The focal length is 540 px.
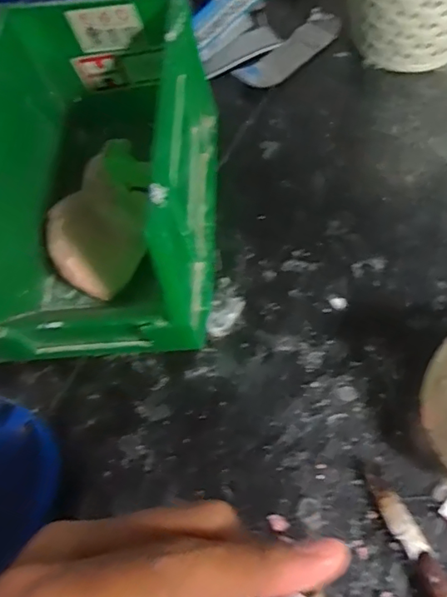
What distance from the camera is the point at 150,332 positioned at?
0.814 ft

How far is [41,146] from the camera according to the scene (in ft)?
1.022

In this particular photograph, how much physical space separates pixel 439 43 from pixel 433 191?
0.103 meters

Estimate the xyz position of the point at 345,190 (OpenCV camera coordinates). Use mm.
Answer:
(73, -65, 313)

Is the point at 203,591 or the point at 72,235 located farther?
the point at 72,235

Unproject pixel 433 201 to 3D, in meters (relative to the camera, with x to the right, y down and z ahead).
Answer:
(0.123, -0.057, 0.298)

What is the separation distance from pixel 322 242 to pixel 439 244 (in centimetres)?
6.5

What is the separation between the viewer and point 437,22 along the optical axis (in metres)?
0.306

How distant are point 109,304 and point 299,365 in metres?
0.105

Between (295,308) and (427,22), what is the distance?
19.4 cm

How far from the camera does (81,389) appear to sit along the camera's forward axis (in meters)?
0.285

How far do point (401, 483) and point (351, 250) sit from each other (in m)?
0.124

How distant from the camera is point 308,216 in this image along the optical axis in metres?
0.308

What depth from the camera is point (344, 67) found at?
1.177ft

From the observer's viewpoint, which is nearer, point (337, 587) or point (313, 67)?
point (337, 587)

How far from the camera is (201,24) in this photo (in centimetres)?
34.4

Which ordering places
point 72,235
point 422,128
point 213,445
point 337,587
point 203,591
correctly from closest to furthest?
point 203,591 < point 337,587 < point 213,445 < point 72,235 < point 422,128

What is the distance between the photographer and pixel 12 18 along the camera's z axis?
0.283 meters

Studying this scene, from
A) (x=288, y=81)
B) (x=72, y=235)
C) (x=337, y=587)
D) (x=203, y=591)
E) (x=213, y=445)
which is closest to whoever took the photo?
(x=203, y=591)

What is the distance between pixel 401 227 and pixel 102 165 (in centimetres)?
16.4

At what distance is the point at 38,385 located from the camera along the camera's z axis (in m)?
0.289

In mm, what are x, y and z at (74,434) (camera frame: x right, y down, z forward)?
(-71, 65, 275)

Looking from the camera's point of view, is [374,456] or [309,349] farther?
[309,349]
